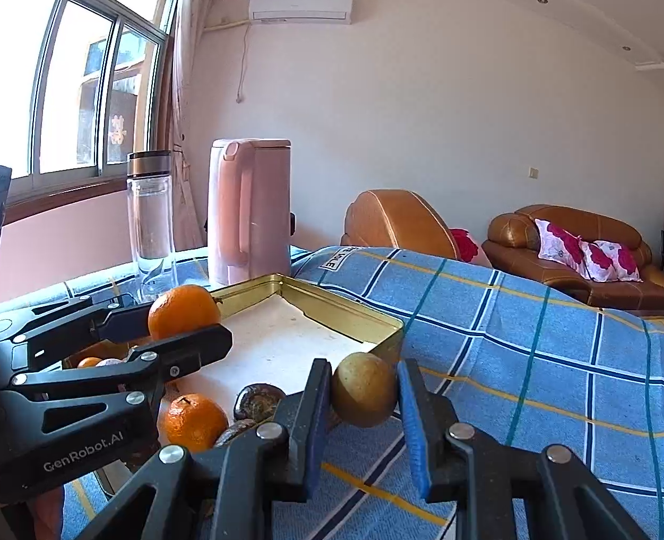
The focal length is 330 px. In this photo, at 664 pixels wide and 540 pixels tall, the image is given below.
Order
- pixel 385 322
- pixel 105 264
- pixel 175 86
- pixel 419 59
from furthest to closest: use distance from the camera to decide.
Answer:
1. pixel 419 59
2. pixel 175 86
3. pixel 105 264
4. pixel 385 322

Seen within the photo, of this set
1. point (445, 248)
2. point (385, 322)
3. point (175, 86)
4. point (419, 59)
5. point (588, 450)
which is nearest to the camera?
point (588, 450)

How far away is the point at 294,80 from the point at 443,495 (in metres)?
2.667

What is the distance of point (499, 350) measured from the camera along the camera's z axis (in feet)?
1.054

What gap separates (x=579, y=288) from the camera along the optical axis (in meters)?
1.708

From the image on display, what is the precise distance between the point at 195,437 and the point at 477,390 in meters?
0.246

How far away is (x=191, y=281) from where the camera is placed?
506mm

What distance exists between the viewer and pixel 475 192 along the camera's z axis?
2478 mm

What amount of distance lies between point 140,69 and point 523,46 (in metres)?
3.115

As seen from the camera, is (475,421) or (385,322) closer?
(475,421)

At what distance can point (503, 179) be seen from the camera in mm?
2432

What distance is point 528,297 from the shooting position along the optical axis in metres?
0.357

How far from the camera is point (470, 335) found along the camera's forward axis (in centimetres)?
34.9

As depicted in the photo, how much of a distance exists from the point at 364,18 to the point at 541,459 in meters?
2.864

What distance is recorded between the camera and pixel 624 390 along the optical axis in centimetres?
22.5

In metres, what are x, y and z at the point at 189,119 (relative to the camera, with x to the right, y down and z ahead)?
(-1.131, -1.170, 2.178)

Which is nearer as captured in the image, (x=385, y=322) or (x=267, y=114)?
(x=385, y=322)

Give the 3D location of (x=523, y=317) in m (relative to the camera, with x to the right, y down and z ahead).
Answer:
(0.230, 0.056, 0.341)

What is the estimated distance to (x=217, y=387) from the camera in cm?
26.5

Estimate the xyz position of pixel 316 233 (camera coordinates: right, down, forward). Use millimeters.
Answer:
(-129, -290, 2616)

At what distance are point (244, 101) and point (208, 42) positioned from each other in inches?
26.48

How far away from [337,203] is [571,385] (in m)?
2.381

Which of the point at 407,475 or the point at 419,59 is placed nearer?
the point at 407,475
